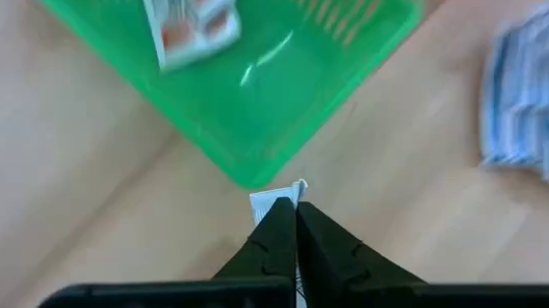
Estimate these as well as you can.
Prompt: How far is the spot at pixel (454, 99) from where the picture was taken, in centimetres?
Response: About 20.6 centimetres from the camera.

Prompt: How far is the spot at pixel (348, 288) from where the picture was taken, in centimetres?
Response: About 5.8 centimetres from the camera.

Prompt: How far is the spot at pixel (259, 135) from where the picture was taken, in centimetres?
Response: About 19.2 centimetres from the camera.

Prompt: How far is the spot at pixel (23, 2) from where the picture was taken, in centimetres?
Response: About 18.4 centimetres from the camera.

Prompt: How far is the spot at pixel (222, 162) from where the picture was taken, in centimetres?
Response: About 13.2 centimetres from the camera.

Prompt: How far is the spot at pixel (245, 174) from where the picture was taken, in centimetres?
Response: About 13.4 centimetres from the camera.

